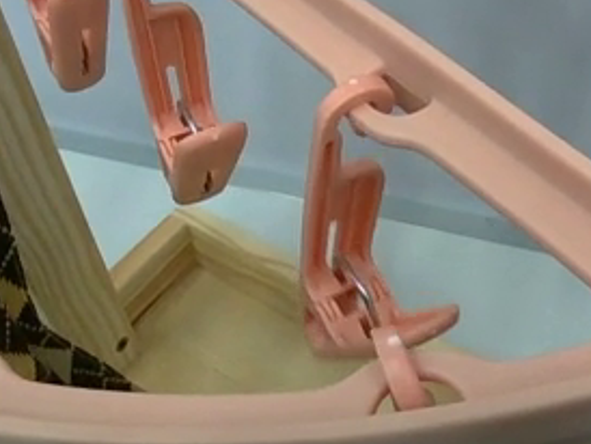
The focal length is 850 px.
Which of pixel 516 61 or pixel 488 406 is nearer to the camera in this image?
pixel 488 406

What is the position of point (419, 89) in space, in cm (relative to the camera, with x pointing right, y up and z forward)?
(1.9, 1.9, 12.8)

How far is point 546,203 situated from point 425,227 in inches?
20.79

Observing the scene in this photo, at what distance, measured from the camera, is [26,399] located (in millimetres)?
105

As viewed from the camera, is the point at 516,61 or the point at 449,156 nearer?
the point at 449,156

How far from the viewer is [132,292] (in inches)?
22.13

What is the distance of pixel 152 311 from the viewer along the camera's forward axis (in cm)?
58.9

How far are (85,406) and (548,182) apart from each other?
0.07m

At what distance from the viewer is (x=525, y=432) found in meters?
0.09

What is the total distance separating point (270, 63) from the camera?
623 millimetres

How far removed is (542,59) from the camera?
53.8 cm

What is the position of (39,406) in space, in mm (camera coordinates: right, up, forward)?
(-31, -23, 104)

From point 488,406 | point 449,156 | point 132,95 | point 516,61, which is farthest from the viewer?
point 132,95

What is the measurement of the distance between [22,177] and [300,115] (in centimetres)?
27.2

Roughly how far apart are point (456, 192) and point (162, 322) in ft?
0.78

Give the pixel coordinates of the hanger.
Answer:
(564, 395)

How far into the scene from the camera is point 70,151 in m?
0.72

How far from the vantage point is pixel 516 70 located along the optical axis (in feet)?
1.81
